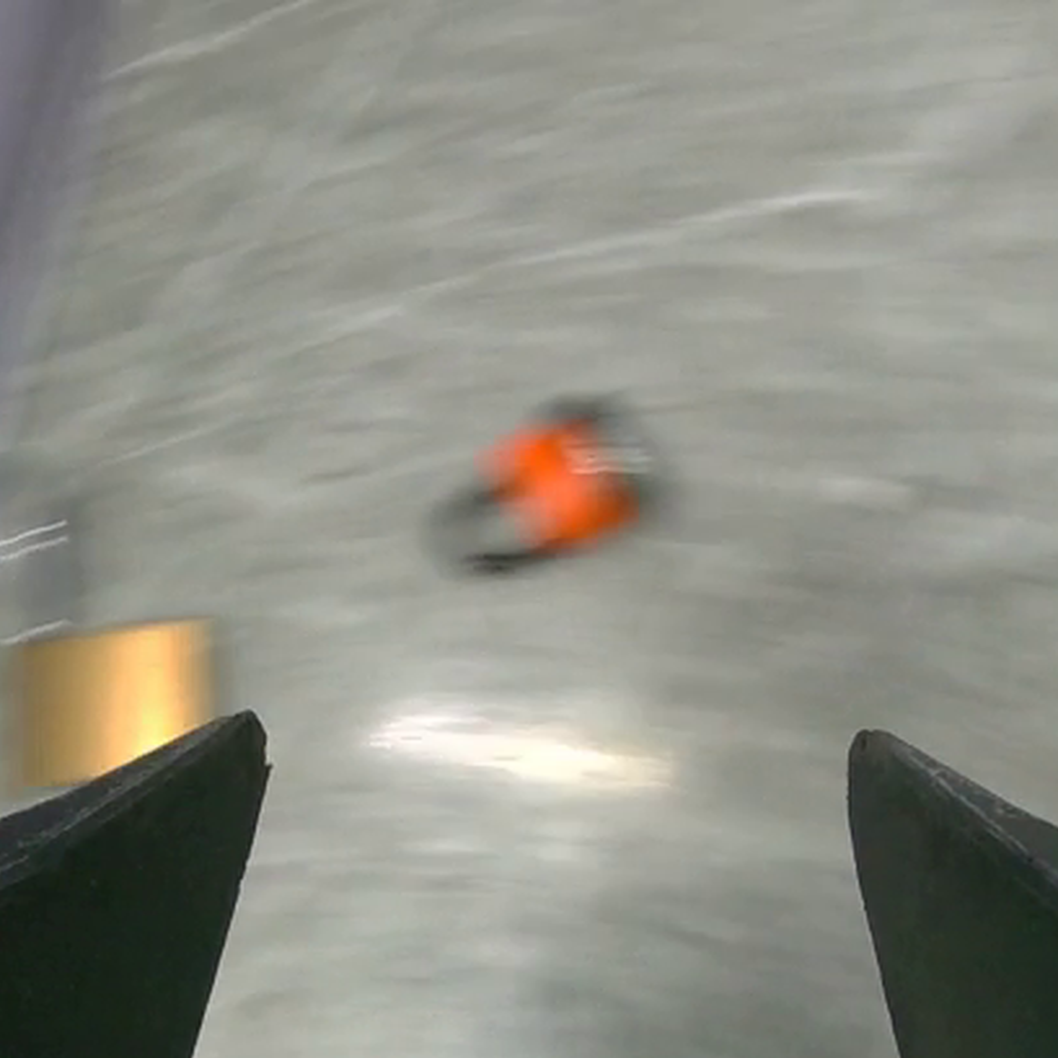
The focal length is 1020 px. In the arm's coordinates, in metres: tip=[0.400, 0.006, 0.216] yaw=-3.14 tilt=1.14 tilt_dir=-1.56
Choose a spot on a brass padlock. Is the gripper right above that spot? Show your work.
Brass padlock: pixel (99, 691)
Where the gripper would land: (591, 830)
Error right in the image ~ -0.171 m
Error up in the image ~ 0.044 m
Image right, in the arm's axes = (cos(yaw), sin(yaw)) = (cos(-3.14), sin(-3.14)) = (-1.000, -0.002)
Image up, in the arm's axes = (-sin(yaw), cos(yaw)) = (0.002, -1.000)
Move = error right * image right + error up * image up = -0.171 * (-1.000, -0.002) + 0.044 * (0.002, -1.000) = (0.171, -0.044) m
New position = tip + move = (0.400, 0.006) + (0.171, -0.044) = (0.571, -0.038) m
Distance to move = sqrt(0.171**2 + (-0.044)**2) = 0.177 m
Lined up (within 0.02 m)? 0.177 >= 0.02, so no
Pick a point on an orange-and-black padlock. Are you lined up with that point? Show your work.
Orange-and-black padlock: pixel (572, 479)
Where the gripper would land: (591, 830)
Error right in the image ~ -0.008 m
Error up in the image ~ 0.118 m
Image right, in the arm's axes = (cos(yaw), sin(yaw)) = (cos(-3.14), sin(-3.14)) = (-1.000, -0.002)
Image up, in the arm's axes = (-sin(yaw), cos(yaw)) = (0.002, -1.000)
Move = error right * image right + error up * image up = -0.008 * (-1.000, -0.002) + 0.118 * (0.002, -1.000) = (0.008, -0.118) m
New position = tip + move = (0.400, 0.006) + (0.008, -0.118) = (0.408, -0.112) m
Distance to move = sqrt(0.008**2 + (-0.118)**2) = 0.118 m
Lined up (within 0.02 m)? 0.118 >= 0.02, so no
